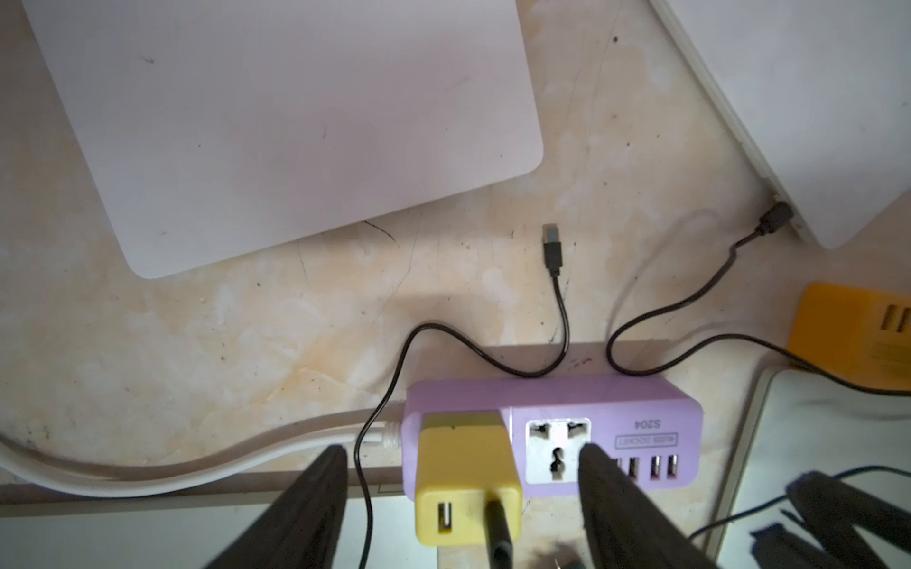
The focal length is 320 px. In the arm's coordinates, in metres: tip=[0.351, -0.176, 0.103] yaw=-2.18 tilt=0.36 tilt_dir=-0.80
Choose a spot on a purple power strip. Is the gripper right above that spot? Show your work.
Purple power strip: pixel (643, 416)
Spot straight below the gripper: (447, 354)
Offset right in the image: about 0.101 m
Offset up in the image: about -0.024 m
Image right, in the arm's axes = (cos(yaw), sin(yaw)) = (cos(-2.18), sin(-2.18)) = (-0.572, -0.820)
Image up, in the arm's axes = (-sin(yaw), cos(yaw)) = (0.820, -0.572)
Move = offset right * image right + offset up * image up = 0.101 * (-0.572, -0.820) + (-0.024) * (0.820, -0.572) = (-0.077, -0.069) m
New position = tip + move = (0.351, -0.176) + (-0.077, -0.069) = (0.274, -0.245) m
Length of the move = sqrt((-0.077)^2 + (-0.069)^2) = 0.103 m
Lined up (within 0.02 m)? 0.103 >= 0.02, so no
